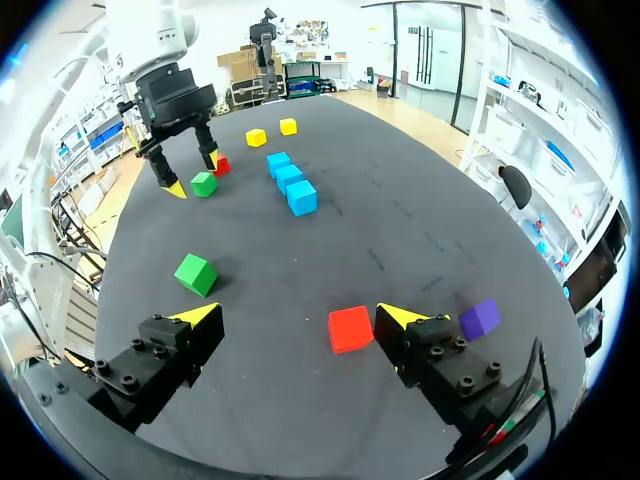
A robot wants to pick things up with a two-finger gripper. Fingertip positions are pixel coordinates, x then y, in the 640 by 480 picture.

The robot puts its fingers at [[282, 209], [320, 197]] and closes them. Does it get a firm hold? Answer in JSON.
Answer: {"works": true}

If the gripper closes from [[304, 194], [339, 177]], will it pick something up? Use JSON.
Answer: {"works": false, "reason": "finger_hits_object"}

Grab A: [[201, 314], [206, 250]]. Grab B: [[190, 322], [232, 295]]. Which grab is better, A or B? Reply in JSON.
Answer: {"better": "A", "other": "misses"}

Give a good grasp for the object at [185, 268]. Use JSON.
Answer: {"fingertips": [[178, 299], [218, 256]]}

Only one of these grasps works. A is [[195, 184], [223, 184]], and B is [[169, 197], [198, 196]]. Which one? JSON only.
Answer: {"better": "A", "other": "finger_hits_object"}

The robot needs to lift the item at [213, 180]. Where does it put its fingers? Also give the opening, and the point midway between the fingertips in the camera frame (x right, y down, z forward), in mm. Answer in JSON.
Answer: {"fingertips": [[187, 197], [224, 177]], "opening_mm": 73, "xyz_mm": [-168, -77, 318]}

